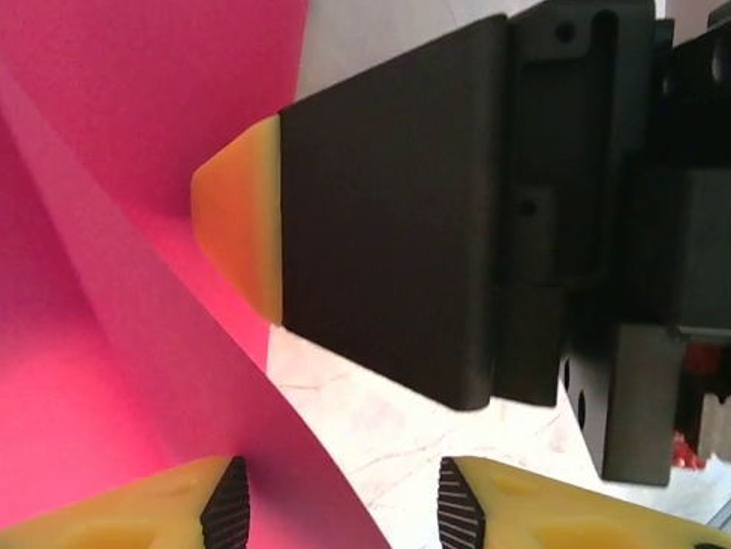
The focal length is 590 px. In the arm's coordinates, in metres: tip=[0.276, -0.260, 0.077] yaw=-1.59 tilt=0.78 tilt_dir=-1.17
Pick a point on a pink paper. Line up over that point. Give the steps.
Pink paper: pixel (134, 27)
Where the gripper would land: (308, 466)
Offset right in the image ≈ -0.004 m
Offset up in the image ≈ 0.078 m
Image right, in the arm's axes = (cos(yaw), sin(yaw)) = (cos(-1.59), sin(-1.59)) = (-0.019, -1.000)
Image up, in the arm's axes = (-sin(yaw), cos(yaw)) = (1.000, -0.019)
Move = offset right * image right + offset up * image up = -0.004 * (-0.019, -1.000) + 0.078 * (1.000, -0.019) = (0.078, 0.003) m
Goal = tip + move = (0.276, -0.260) + (0.078, 0.003) = (0.354, -0.257) m
Distance to move = sqrt(0.078^2 + 0.003^2) = 0.078 m
Lined up before moving (within 0.02 m)? 0.078 >= 0.02, so no
